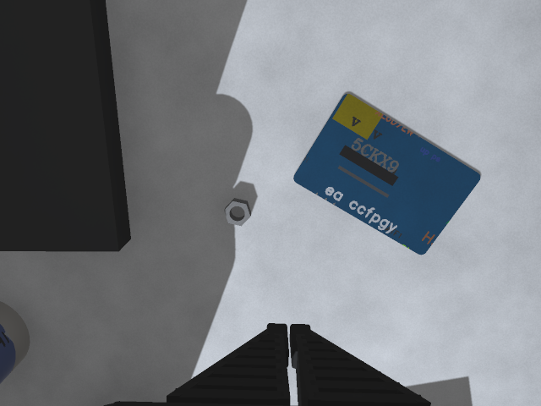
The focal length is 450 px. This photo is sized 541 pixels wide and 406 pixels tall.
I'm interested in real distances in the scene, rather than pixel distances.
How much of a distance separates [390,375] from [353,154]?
14.0 centimetres

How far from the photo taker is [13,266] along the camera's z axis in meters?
0.26

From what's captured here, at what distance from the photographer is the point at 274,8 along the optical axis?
220 mm

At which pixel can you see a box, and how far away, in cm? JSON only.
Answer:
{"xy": [59, 129], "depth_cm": 22.0}

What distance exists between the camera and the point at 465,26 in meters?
0.22

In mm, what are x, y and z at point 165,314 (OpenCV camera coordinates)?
(-63, 67, 269)

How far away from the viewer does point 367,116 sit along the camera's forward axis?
0.758 feet

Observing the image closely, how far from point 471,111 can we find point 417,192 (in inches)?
1.93

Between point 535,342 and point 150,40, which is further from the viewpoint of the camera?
point 535,342

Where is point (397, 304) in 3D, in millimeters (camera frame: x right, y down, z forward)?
(74, 59, 260)

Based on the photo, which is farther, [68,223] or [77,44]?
[68,223]

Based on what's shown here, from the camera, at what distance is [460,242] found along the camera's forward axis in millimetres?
248

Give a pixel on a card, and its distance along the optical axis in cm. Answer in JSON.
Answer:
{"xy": [385, 175], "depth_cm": 23.9}

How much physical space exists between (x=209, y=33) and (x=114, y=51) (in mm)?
50

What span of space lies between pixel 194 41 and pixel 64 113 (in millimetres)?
73

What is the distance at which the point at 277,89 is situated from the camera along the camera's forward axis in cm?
23.0

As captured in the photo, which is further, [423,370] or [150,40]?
[423,370]

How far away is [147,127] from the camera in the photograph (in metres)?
0.24

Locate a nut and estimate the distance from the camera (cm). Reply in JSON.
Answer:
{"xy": [233, 218], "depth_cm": 24.5}

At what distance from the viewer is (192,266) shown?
259mm
